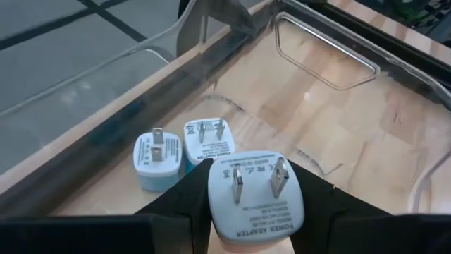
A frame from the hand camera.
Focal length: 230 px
1. In terms of width, is the plug adapter seen at column 157, row 150 larger than 2.6 inches?
Nope
2. Pretend the robot grabs the white power adapter seen at column 254, row 189 and brings it to the plug adapter seen at column 157, row 150. Does the gripper carry it left or right in the frame?
Left
3. Would carrying the white power adapter seen at column 254, row 189 to the plug adapter seen at column 157, row 150 move it farther from the camera or closer to the camera?
Farther
